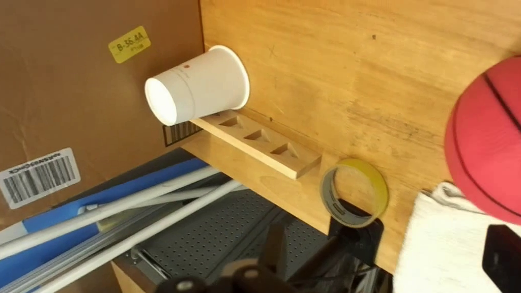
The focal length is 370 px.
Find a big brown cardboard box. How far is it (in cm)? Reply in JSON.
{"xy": [68, 103], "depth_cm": 40.8}
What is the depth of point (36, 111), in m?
0.386
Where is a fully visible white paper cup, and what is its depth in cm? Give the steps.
Location: (202, 88)
Endpoints: (154, 113), (244, 68)
Size in pixels = √((244 − 154)² + (113 − 68)²) = 101 px
Real size ≈ 12.9 cm
Depth = focal length × real size / size in pixels = 370 × 12.9 / 101 = 47.3 cm
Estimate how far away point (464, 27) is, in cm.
30.8
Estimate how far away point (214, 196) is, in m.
1.268
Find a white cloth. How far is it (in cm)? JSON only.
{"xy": [442, 281], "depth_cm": 44.3}
